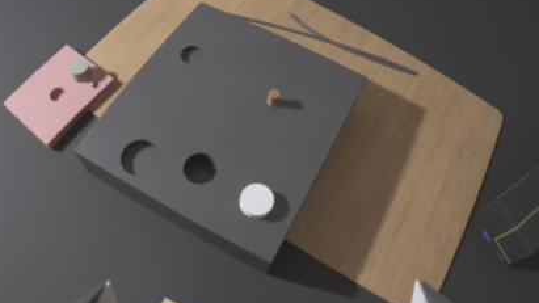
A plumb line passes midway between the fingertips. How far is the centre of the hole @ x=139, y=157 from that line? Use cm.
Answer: 15.1 cm
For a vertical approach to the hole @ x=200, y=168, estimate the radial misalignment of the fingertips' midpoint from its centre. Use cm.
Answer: 12.4 cm
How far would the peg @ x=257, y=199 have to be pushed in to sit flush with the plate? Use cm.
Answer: 0.8 cm
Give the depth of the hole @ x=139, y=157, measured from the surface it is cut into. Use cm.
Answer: 0.7 cm
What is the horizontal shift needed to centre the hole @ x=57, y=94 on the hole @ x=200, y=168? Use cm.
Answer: 17.4 cm
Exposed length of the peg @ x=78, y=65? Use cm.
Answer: 1.5 cm
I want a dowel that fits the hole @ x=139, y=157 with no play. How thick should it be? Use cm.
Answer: 3.1 cm
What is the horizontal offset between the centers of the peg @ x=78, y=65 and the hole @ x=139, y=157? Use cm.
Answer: 13.2 cm
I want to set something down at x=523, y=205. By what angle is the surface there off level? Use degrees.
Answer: 0°
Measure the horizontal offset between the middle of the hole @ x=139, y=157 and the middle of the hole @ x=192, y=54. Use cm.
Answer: 10.8 cm
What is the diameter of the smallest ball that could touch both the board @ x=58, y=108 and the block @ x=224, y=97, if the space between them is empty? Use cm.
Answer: 3.5 cm
